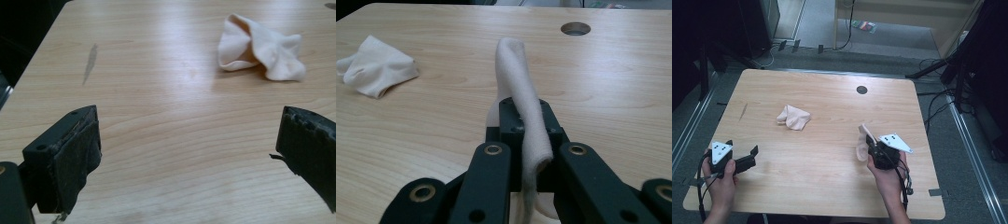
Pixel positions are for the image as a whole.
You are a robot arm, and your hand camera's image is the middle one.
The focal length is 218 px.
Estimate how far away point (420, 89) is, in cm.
30.3
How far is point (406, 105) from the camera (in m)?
0.284
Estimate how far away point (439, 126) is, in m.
0.253
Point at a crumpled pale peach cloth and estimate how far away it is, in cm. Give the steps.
Position in the image: (375, 67)
Endpoints: (354, 88), (399, 50)
Size in pixels = √((399 - 354)² + (88 - 50)²) = 59 px
Actual size ≈ 8.4 cm
Distance from the camera = focal length × actual size / size in pixels = 218 × 8.4 / 59 = 31.0 cm
